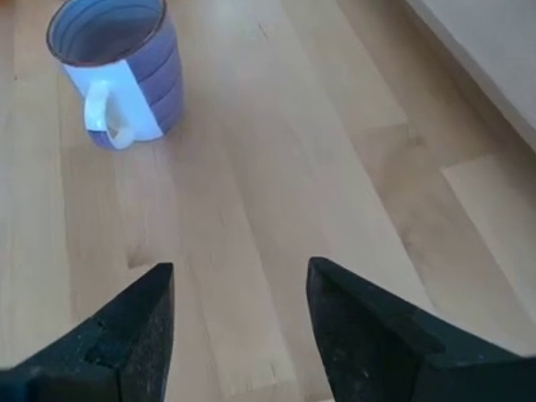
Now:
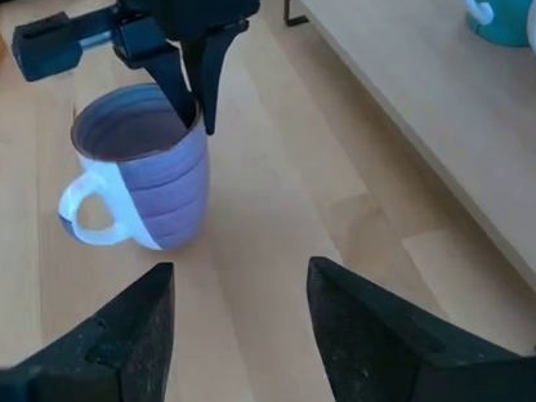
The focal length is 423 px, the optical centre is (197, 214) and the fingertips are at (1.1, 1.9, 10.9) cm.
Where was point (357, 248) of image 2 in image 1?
[393, 178]
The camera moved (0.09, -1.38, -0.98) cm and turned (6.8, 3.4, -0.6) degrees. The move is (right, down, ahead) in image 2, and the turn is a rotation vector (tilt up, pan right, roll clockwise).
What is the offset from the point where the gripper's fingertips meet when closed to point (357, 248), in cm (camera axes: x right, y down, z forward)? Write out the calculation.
Match in image 1: (393, 178)
Lens distortion: small
Corrected for the turn = (393, 178) rotated by (-6.8, -3.4, 0.6) degrees = (363, 230)
Disparity in y = 230 - 248 = -18 px
Pixels from centre = 230 - 214 = 16 px
Depth = (focal length * move down - pixels from centre * move ahead) / disparity = (423 * (-1.38) - 16 * (-0.98)) / (-18) = (-583.74 - (-15.68)) / (-18) = -568.06 / (-18) = 31.6 cm
Right of the camera ≈ 12.1 cm
Down from the camera ≈ 2.5 cm
Offset = (right, down, depth) - fingertips = (12.1, 2.5, 31.6) - (1.1, 1.9, 10.9) = (11.0, 0.6, 20.7) cm
Between the fingers? no
